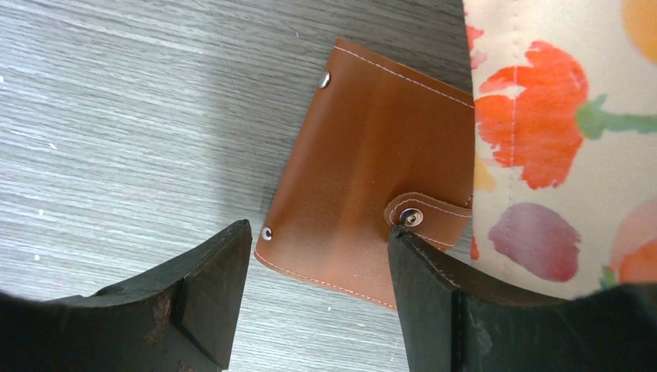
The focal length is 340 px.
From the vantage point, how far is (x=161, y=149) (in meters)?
0.147

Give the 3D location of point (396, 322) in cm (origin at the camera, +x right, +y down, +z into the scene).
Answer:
(4.0, 7.4, 18.7)

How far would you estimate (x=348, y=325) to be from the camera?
0.187 metres

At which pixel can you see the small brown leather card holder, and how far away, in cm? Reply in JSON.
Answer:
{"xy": [364, 178], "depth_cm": 13.8}

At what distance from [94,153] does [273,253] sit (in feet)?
0.298

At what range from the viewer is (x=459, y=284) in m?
0.081

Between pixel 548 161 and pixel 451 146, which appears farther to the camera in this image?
pixel 451 146

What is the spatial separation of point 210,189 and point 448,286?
113 mm

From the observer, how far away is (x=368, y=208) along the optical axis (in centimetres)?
14.2

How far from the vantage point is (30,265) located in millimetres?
168

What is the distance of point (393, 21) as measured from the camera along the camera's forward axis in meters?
0.129

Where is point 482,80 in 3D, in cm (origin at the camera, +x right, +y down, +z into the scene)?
(5.0, -3.5, 10.6)

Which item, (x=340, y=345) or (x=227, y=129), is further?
(x=340, y=345)

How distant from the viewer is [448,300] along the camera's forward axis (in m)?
0.077

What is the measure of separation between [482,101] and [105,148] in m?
0.152

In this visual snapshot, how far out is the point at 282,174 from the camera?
0.152 m

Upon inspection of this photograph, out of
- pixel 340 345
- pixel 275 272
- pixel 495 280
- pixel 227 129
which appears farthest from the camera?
pixel 340 345

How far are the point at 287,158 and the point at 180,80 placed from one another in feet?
0.176
